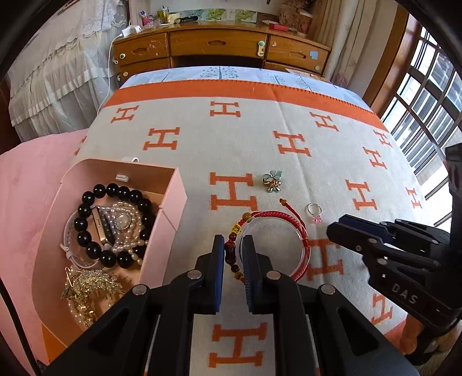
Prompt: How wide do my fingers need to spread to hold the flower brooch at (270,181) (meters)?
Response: Just about 0.020 meters.

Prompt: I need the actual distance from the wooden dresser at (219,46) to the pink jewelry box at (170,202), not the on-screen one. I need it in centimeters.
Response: roughly 91.6 centimeters

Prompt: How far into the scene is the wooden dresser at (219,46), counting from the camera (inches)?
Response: I'd estimate 25.7 inches.

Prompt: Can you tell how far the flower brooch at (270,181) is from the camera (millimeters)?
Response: About 176 millimeters.

